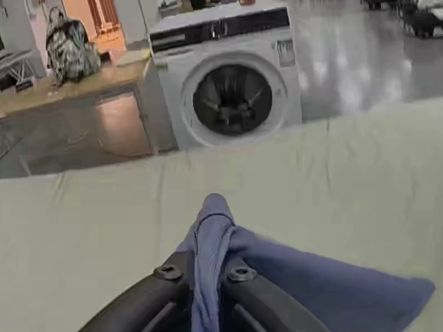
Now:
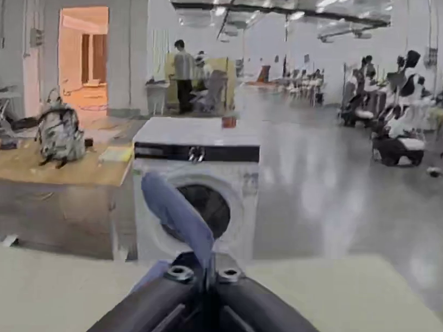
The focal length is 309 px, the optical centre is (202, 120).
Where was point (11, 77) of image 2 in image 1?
[23, 43]
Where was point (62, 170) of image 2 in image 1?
[79, 84]
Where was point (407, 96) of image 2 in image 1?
out of view
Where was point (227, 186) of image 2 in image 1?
[260, 59]
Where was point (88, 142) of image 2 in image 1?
[105, 55]
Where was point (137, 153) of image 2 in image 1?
[156, 47]
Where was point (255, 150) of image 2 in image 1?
[282, 13]
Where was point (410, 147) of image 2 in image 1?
[442, 17]
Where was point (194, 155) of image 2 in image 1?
[217, 32]
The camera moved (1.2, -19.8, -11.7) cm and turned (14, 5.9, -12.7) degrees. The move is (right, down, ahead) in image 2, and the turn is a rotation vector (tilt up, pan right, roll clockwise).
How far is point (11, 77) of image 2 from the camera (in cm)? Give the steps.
In image 1: (23, 43)
Lens distortion: too large to triangulate
Depth by eye ≈ 532.2 cm
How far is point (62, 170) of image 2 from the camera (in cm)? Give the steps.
In image 1: (79, 84)
Lens distortion: too large to triangulate
Depth by eye ≈ 123.5 cm
